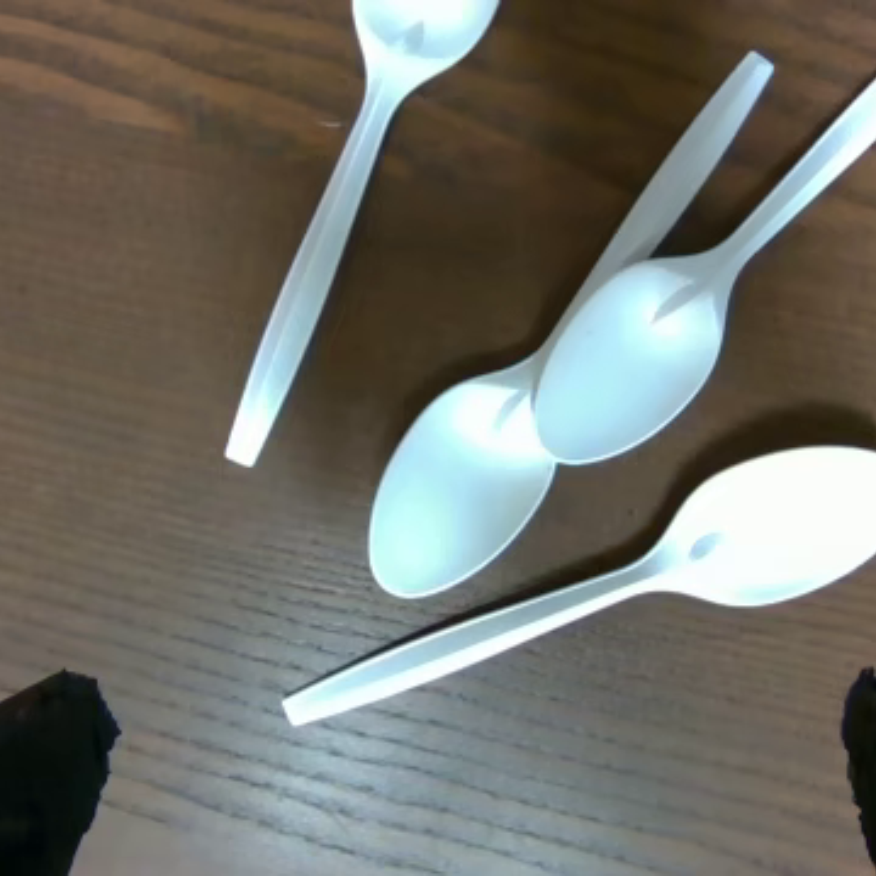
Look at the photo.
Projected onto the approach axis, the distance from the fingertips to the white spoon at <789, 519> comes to 9.7 centimeters.
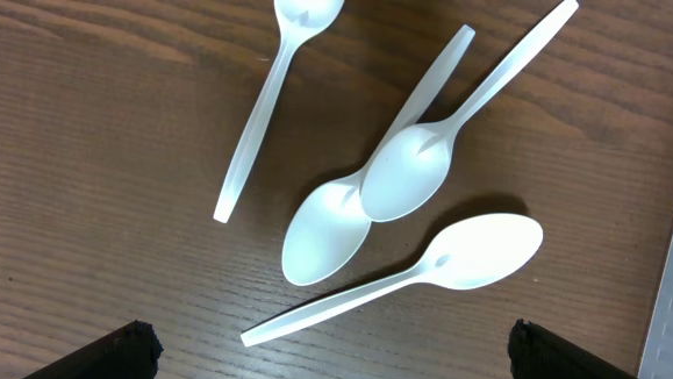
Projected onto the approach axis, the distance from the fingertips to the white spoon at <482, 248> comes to 9.7 centimeters.
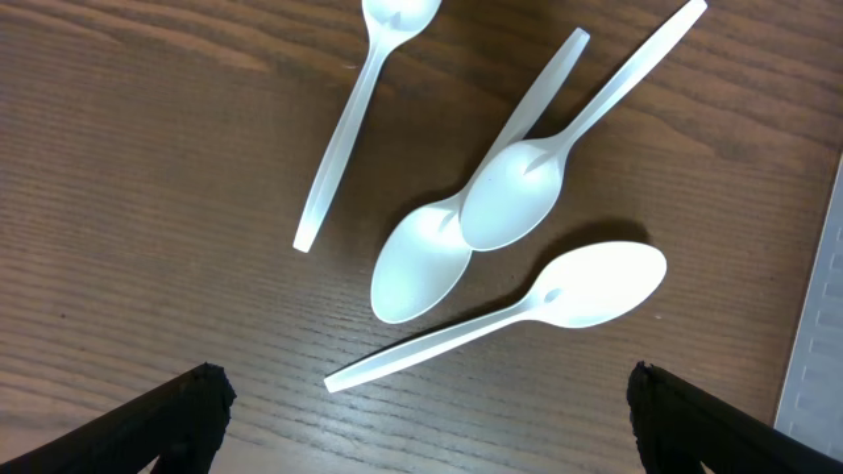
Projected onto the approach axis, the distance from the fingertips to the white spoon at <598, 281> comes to 9.7 centimeters.
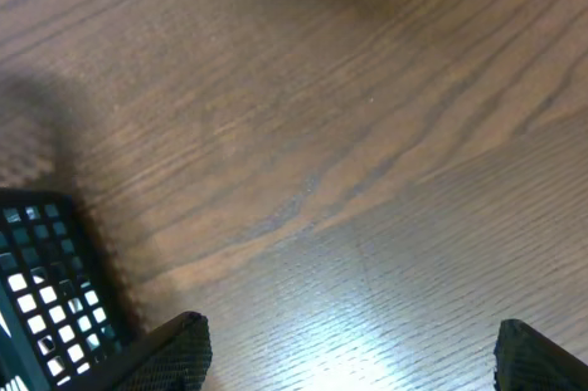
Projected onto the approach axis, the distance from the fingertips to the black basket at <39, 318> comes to 9.7 centimeters.
